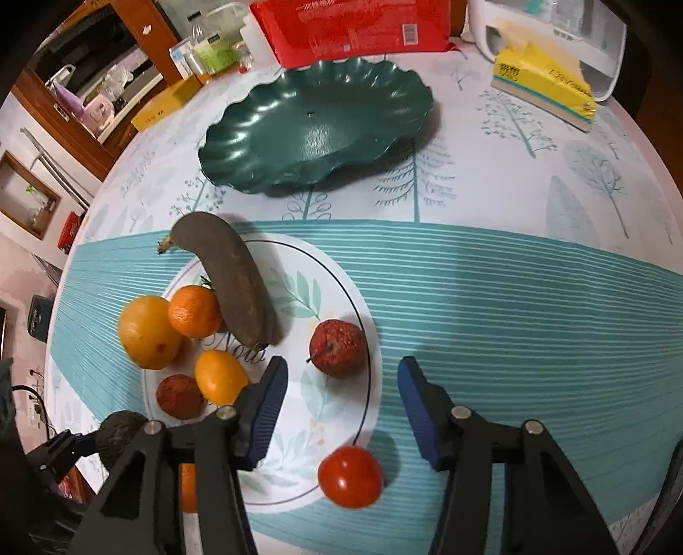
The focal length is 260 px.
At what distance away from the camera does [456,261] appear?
0.497 feet

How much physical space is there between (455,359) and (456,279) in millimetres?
48

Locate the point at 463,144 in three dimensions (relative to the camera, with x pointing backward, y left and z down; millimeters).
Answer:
(-181, -105, -129)

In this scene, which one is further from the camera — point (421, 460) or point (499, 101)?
point (499, 101)

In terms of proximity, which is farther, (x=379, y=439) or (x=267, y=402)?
(x=379, y=439)

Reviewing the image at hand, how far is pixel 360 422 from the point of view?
0.13 m

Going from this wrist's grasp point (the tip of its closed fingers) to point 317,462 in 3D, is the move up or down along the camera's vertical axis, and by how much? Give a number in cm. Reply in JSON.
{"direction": "down", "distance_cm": 6.2}

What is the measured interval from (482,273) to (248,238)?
0.17m

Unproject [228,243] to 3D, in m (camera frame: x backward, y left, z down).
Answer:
(-0.157, 0.075, -0.033)

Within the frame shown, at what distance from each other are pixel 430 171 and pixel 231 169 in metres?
0.17

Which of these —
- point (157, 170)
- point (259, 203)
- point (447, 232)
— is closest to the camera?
point (447, 232)

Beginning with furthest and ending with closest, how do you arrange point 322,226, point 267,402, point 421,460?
point 322,226, point 421,460, point 267,402

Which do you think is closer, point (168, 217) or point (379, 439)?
point (379, 439)

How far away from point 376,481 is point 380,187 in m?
0.19

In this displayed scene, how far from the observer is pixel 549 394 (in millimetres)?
111

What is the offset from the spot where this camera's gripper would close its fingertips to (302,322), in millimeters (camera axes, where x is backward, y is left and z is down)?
(-30, 26, -19)

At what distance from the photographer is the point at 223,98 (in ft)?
1.06

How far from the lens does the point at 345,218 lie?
178 mm

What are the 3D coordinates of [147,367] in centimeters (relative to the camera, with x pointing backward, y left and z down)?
(-14.3, 13.9, 5.3)

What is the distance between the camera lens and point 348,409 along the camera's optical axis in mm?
137

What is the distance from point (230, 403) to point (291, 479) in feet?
0.20

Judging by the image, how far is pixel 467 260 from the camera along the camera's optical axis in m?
0.15

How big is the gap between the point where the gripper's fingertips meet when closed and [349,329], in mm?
19

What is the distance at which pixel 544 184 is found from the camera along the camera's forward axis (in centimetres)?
15.4

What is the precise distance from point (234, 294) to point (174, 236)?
3.91 inches

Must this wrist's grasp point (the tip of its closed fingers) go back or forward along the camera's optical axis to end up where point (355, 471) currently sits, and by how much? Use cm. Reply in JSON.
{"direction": "back", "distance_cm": 2.7}

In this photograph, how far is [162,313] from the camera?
146 millimetres
